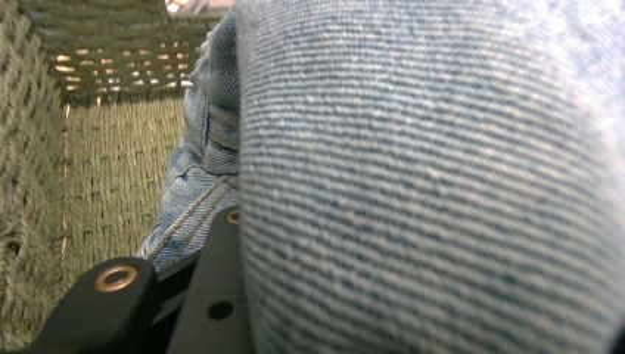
Seen from the camera, pixel (120, 170) lies at a depth of 22.1 cm.
The distance between the lens and the denim at (428, 192) is 5.1 cm.
Relative to the camera, pixel (140, 18) is deeper than pixel (226, 130) by 8.7 cm.
Straight-line distance, pixel (140, 18) to the denim at (428, 192): 23.5 cm.
The straight-line distance between pixel (463, 34) and pixel (118, 61) is 24.3 cm.
The range from the camera to pixel (39, 146) is 17.8 cm.
Pixel (39, 146) and pixel (226, 130) sit about 13.1 cm from each other.
The estimated depth of pixel (463, 34) from the camera is 6.0 cm.
